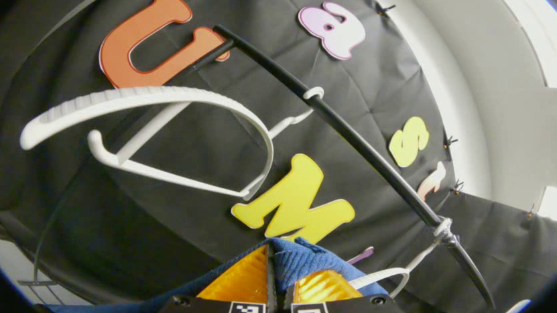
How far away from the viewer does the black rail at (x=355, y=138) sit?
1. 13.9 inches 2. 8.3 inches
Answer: 2
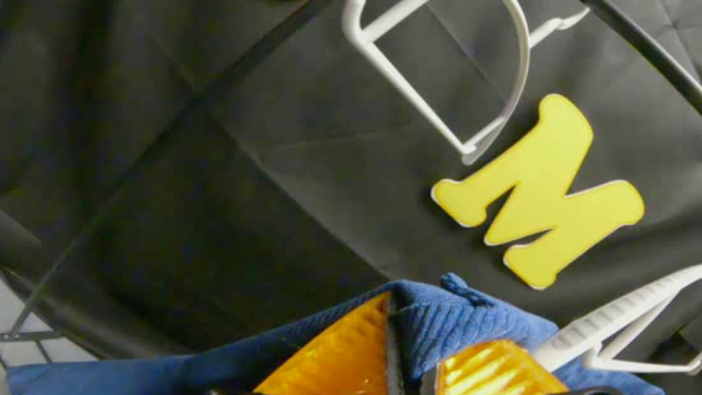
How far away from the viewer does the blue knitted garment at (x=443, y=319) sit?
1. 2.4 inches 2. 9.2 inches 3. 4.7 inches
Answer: 3
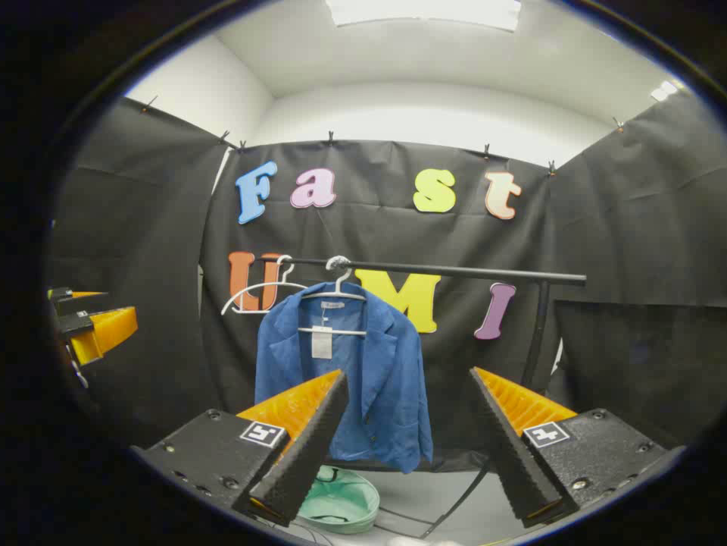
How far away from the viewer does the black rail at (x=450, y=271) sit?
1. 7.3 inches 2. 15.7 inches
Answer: 2
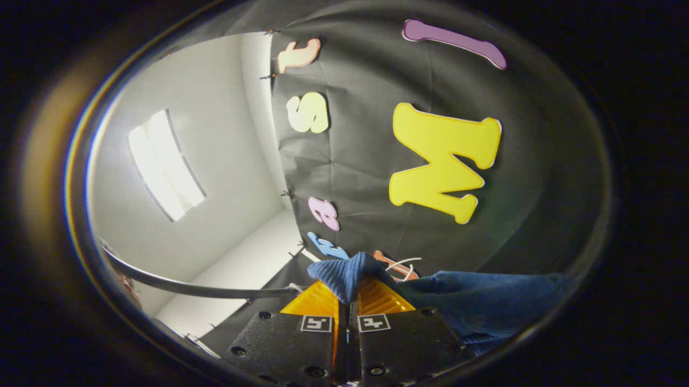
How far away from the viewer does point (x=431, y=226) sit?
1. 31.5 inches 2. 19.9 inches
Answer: 2
